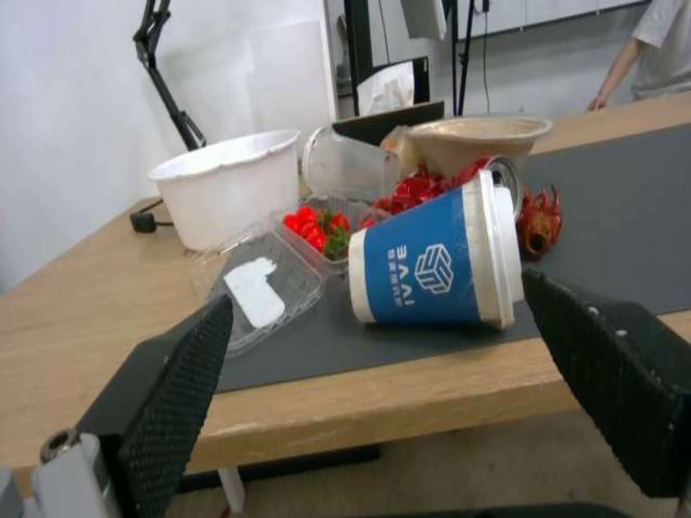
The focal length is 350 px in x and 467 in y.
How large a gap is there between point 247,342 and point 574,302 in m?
0.241

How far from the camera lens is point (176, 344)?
0.087 meters

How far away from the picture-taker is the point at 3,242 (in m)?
0.846

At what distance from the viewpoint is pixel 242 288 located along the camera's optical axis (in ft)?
1.213

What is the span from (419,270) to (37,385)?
1.080 feet

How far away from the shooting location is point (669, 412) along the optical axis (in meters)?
0.066

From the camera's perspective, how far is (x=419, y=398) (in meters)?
0.221

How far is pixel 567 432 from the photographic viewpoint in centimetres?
107.4

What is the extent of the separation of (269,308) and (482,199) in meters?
0.199

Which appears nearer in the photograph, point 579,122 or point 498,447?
point 579,122

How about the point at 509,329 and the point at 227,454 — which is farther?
the point at 509,329

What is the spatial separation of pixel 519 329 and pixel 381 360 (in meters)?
0.100

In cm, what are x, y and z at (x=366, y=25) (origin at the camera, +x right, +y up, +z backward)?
(4.7, 44.6, -86.1)

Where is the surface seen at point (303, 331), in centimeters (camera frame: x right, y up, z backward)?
(-3.7, -4.1, -29.6)

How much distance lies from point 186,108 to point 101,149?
0.704ft

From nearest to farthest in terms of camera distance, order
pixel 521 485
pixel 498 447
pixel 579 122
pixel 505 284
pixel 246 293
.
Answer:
pixel 505 284
pixel 246 293
pixel 579 122
pixel 521 485
pixel 498 447

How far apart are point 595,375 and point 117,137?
37.08 inches

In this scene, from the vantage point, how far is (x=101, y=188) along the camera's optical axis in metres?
0.819

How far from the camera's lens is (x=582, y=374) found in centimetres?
9.1

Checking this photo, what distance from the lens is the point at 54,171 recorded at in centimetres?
80.2

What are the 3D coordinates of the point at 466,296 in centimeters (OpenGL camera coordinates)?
(7.8, -1.5, -23.2)

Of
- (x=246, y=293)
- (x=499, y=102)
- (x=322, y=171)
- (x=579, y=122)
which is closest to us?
(x=246, y=293)

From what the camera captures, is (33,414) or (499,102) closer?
(33,414)
